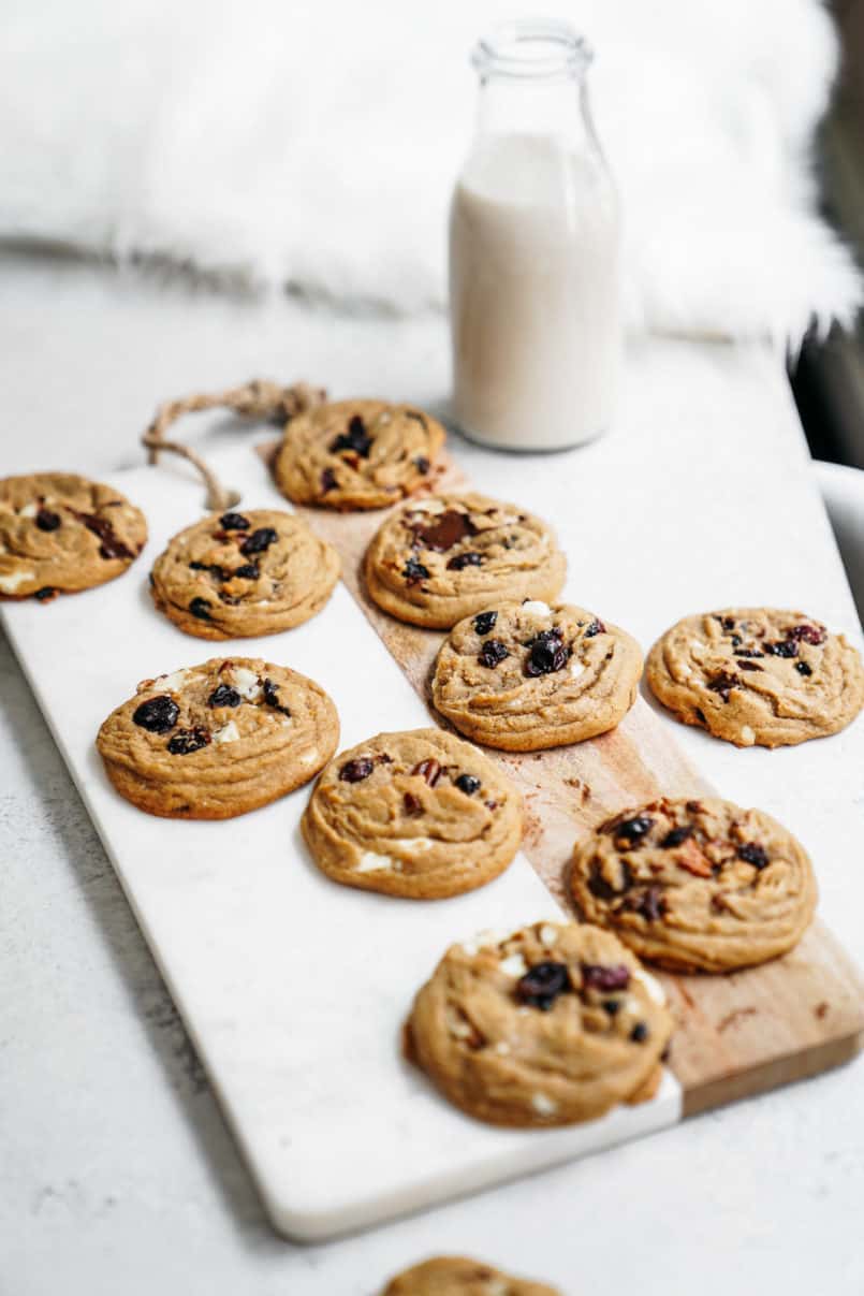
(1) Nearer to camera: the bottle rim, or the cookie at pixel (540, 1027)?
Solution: the cookie
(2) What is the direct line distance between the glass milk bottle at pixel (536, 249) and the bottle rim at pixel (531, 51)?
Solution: 2.9 in
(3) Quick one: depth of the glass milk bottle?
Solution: 33.3 in
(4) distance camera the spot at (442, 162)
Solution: 41.3 in
